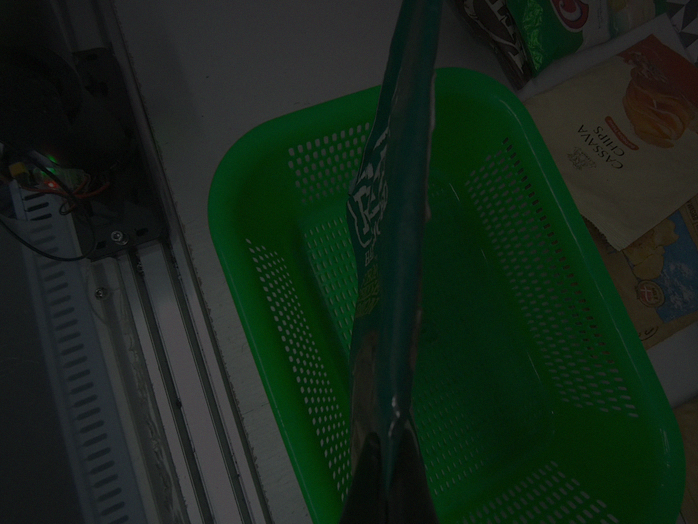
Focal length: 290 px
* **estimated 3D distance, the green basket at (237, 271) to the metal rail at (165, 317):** 13.7cm
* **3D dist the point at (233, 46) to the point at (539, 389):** 48.9cm
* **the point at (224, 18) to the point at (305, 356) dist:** 37.6cm
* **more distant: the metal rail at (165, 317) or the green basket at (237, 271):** The metal rail
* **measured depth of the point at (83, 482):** 25.7cm
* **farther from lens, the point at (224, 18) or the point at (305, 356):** The point at (224, 18)
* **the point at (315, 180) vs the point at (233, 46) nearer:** The point at (315, 180)
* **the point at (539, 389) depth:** 28.5cm
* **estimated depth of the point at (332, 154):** 25.8cm
